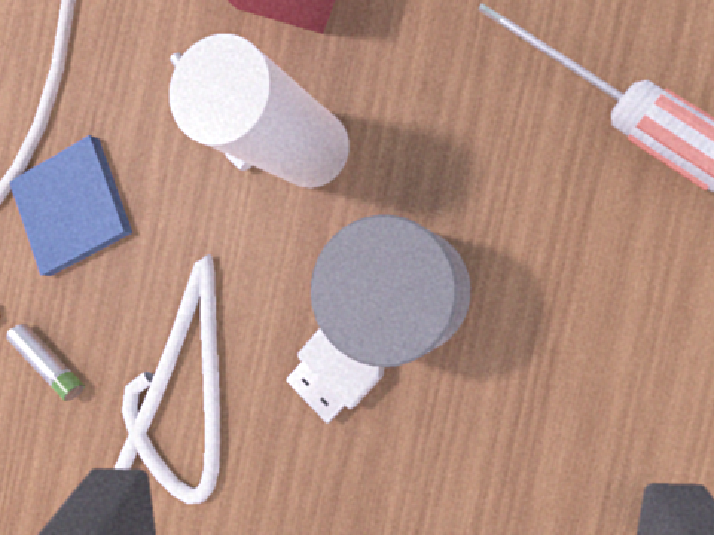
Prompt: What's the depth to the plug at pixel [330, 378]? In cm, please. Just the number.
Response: 23.0

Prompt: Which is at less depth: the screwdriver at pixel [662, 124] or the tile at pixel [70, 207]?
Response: screwdriver

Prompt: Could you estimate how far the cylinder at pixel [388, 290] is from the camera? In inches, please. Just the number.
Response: 7.5

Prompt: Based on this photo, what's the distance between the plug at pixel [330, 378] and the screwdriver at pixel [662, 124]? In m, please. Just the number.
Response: 0.153

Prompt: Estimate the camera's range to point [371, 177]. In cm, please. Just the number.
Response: 23.9

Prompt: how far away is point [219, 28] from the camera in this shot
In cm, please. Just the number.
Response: 26.4

